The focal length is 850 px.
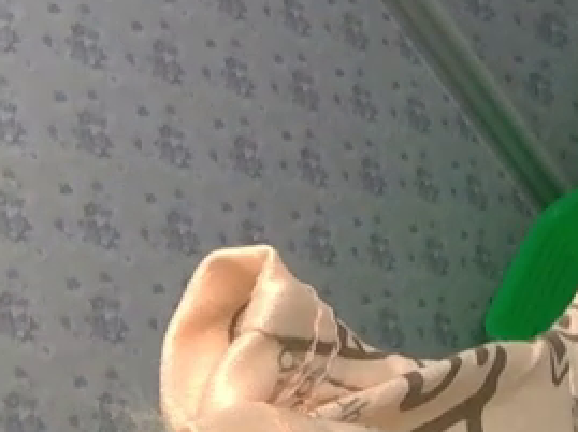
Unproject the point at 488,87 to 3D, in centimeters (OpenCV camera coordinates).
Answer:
(24.6, -16.0, 107.2)

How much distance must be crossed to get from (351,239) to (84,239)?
31.9cm

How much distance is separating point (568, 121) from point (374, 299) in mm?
336

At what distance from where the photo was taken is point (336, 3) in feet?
3.248

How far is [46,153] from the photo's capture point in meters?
0.749

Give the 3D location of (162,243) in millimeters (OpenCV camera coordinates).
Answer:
(-123, 27, 808)

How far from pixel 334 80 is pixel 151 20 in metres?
0.235

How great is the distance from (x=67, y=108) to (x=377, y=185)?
38.1 centimetres

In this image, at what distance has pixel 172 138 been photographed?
32.74 inches

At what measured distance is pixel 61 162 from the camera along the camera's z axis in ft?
2.482

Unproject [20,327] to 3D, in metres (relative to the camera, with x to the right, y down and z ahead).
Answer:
(-0.232, 0.097, 0.713)

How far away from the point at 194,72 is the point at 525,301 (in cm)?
46.7

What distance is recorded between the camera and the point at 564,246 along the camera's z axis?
106.6cm

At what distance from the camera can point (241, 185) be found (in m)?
0.873

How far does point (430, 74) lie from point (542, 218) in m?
0.225

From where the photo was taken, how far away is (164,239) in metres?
0.810

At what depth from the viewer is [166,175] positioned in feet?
2.696

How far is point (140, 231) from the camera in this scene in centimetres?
79.5
